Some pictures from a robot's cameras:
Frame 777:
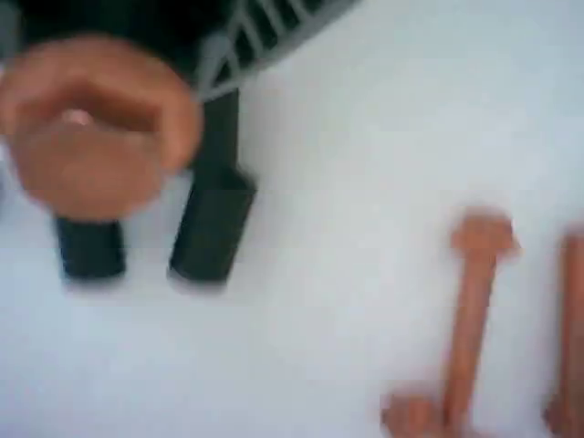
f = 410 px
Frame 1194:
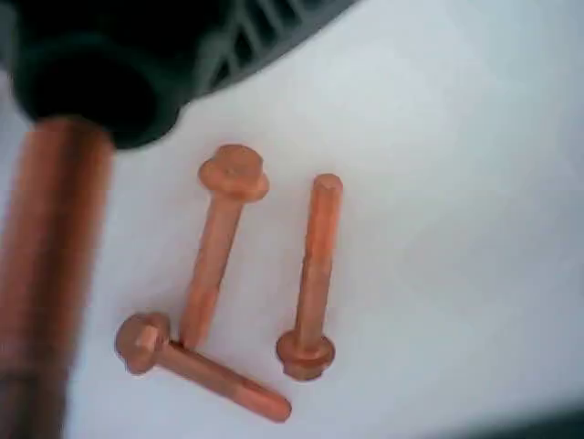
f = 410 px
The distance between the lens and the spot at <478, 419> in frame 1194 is 16.4 centimetres.
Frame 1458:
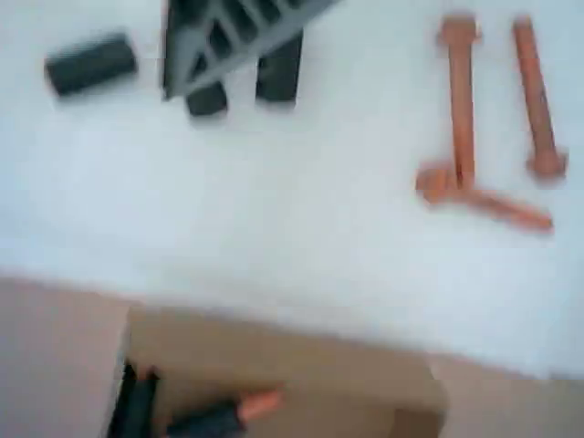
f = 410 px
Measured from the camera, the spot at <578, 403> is 31.9 centimetres away.
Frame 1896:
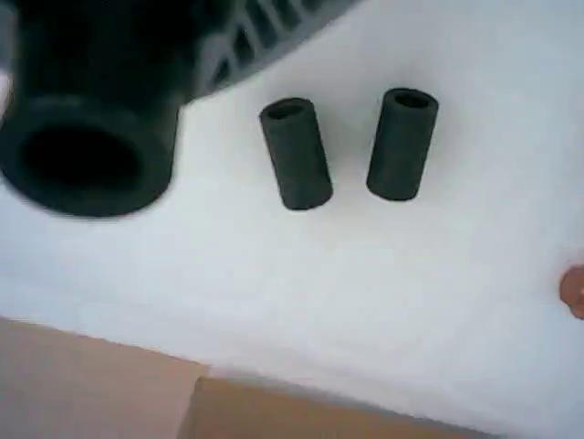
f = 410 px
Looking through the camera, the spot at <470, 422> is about 24.3 centimetres away.
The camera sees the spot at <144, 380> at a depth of 23.8 centimetres.
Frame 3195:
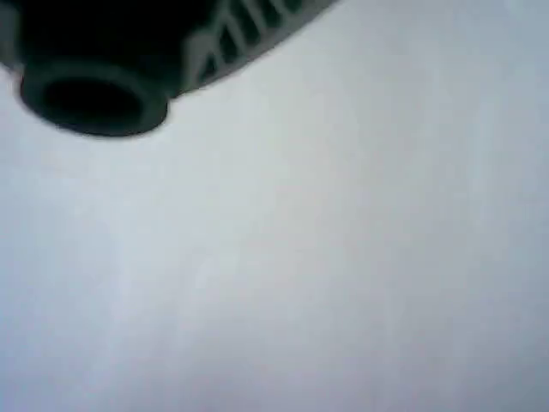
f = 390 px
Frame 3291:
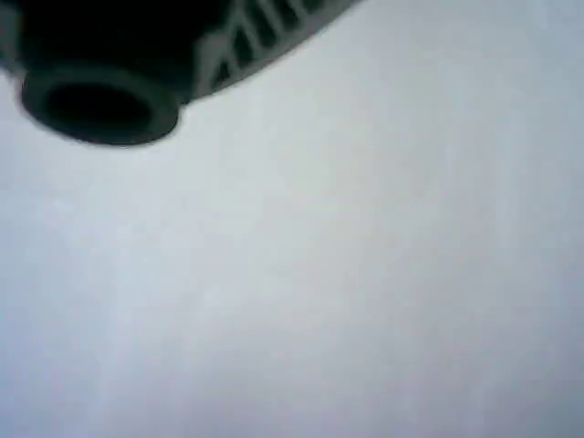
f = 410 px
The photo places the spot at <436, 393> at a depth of 24.9 centimetres.
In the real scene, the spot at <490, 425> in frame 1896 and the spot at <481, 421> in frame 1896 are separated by 0.6 centimetres, point to point.
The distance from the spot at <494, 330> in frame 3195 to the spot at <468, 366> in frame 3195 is 2.9 centimetres.
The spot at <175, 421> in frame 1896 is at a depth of 23.2 centimetres.
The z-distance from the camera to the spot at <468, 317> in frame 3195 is 23.8 centimetres.
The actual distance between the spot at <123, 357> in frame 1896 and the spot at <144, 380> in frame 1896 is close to 1.8 centimetres.
